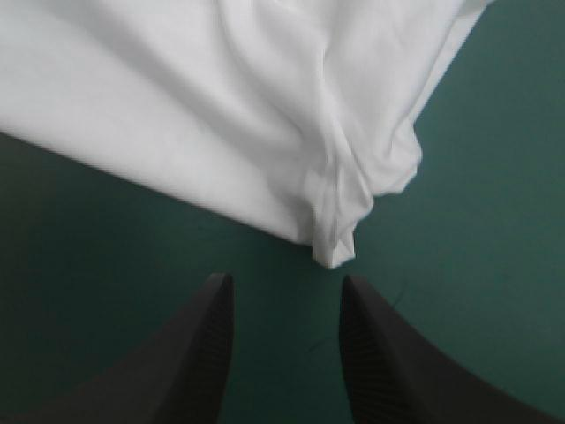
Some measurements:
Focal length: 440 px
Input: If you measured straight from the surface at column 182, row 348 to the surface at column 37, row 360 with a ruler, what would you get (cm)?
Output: 20.8 centimeters.
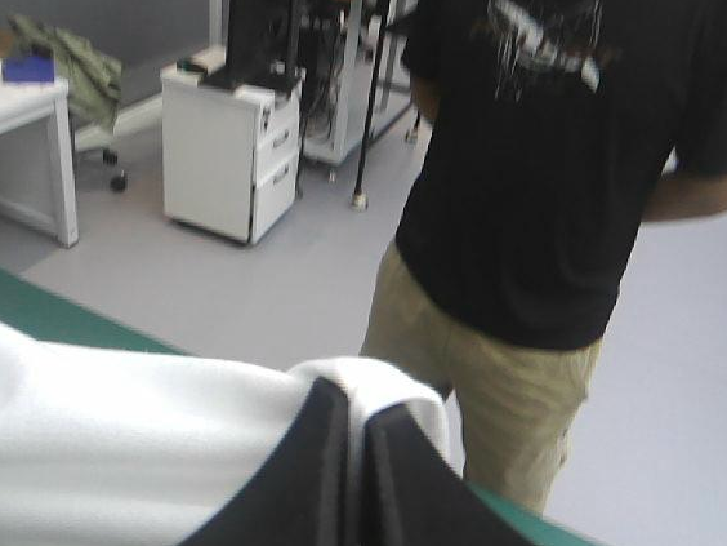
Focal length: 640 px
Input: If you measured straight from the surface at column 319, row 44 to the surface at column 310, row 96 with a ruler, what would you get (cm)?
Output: 25.8 centimeters.
